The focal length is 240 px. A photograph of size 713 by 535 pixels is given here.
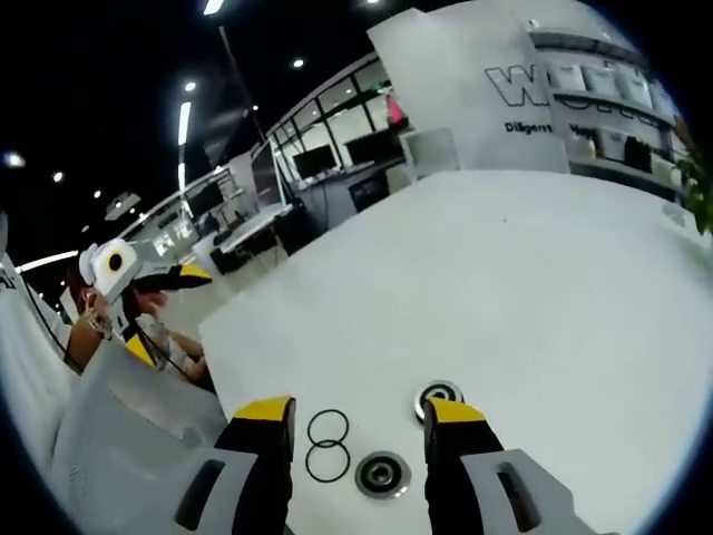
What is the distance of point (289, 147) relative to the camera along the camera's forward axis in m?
4.370

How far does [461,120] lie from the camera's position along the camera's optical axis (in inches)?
69.44

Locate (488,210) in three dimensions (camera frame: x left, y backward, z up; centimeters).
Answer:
(-31.5, -49.1, 18.4)

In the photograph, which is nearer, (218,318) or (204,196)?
(218,318)

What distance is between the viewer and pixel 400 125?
206.7cm

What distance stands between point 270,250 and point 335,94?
2942 mm

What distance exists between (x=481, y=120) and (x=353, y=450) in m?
2.622

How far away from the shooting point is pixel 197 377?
1.967 ft

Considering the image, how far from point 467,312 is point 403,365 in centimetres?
10.3

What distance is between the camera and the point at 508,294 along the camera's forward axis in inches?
10.29

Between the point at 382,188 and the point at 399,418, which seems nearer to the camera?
the point at 399,418

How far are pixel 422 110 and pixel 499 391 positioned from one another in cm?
262.1

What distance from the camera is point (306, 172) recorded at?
2.542 meters

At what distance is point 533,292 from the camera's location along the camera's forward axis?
24.6cm

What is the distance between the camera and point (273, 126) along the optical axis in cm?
397.2

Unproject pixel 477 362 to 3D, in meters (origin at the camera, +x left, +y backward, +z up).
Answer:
(-0.118, -0.205, -0.077)

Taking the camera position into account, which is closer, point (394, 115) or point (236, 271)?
point (394, 115)
